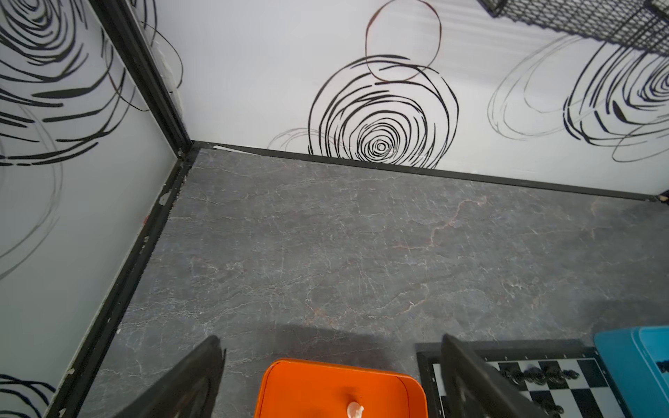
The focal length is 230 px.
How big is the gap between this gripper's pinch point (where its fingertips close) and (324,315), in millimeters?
268

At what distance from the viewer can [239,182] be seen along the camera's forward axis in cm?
45.0

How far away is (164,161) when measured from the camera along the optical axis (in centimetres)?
47.8

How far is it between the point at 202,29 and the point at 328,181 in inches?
12.23

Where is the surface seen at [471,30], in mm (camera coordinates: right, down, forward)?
(213, -261, 357)

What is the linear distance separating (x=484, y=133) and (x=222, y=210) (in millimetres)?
544

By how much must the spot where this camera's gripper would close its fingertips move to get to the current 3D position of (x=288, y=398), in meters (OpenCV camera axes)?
(-0.053, 0.163, 0.193)

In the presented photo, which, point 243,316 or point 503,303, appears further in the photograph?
point 503,303

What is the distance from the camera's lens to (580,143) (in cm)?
49.8

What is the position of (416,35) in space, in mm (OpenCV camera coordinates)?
(131, -260, 366)

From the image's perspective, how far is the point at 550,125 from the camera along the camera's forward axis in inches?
18.54

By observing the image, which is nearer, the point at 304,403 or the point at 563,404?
the point at 304,403

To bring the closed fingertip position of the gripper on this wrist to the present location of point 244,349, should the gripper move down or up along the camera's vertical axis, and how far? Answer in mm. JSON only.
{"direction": "down", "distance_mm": 120}

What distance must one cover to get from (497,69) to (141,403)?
1.793ft

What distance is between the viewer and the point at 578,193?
0.564 meters

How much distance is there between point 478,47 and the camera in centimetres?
37.4

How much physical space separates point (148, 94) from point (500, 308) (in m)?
0.684

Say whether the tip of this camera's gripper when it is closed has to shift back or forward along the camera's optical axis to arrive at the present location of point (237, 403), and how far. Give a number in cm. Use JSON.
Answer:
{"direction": "forward", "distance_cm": 18.8}

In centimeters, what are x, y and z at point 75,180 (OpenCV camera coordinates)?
(-33.7, -4.0, 30.6)

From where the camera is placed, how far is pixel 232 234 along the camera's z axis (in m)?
0.393

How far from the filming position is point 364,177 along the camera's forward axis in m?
0.496

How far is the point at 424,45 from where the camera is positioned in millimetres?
376

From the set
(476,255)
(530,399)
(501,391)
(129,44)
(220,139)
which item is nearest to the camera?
(501,391)

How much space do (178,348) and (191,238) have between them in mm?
151

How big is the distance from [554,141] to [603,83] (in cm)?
11.6

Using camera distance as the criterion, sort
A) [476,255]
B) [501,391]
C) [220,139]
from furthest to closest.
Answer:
[220,139] → [476,255] → [501,391]

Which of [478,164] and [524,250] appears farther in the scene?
[478,164]
